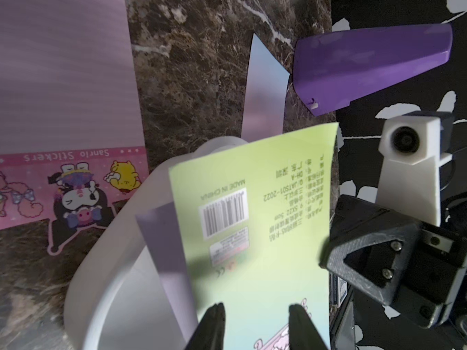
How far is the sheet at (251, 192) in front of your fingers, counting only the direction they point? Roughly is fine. 3 centimetres.
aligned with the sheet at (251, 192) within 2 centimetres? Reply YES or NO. NO.
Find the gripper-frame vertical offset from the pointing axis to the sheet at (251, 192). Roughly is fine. Up: 4 centimetres.
